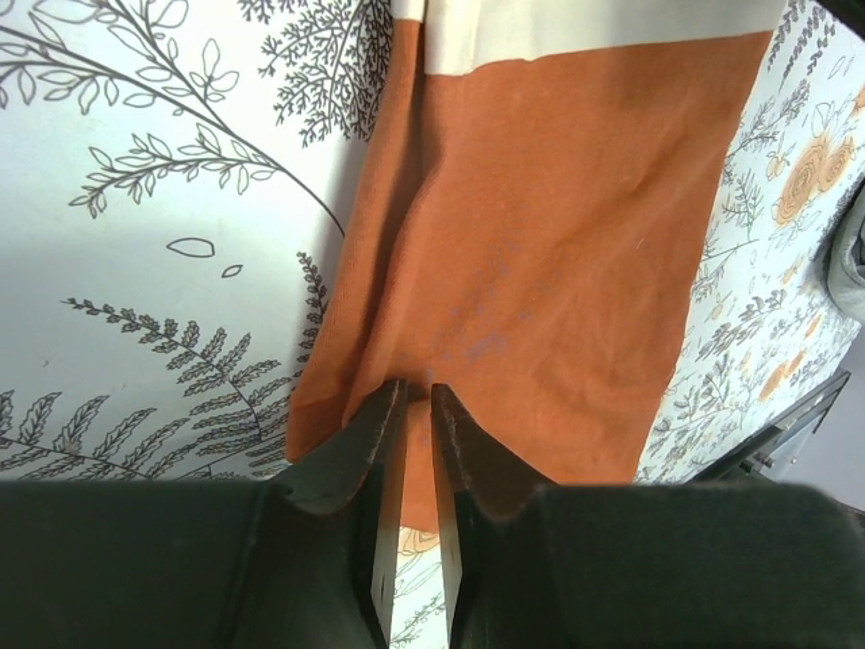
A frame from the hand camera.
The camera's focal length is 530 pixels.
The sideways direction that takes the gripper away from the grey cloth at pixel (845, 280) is left.
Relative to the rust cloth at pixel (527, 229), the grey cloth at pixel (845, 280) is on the right in the image.
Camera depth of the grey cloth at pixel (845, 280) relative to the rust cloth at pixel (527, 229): farther.
